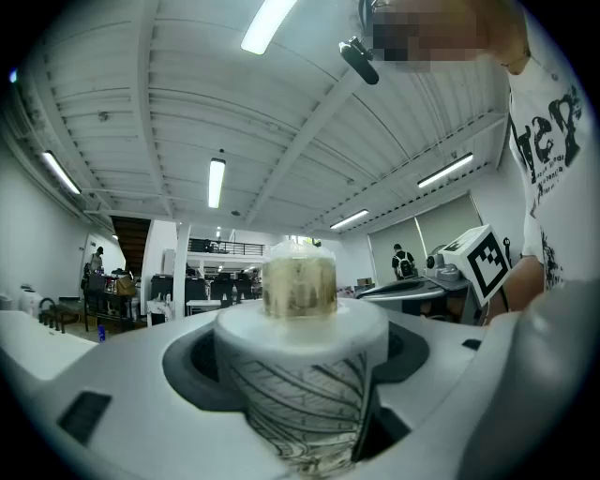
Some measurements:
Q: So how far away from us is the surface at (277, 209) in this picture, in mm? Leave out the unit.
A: 3745
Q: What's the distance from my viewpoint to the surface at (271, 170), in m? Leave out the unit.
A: 2.341
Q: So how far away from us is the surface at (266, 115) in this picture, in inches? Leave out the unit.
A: 55.2
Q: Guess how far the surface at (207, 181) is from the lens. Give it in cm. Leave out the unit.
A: 233.1
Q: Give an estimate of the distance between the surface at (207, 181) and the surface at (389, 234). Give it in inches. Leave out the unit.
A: 228.7
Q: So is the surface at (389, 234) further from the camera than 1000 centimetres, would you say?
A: no
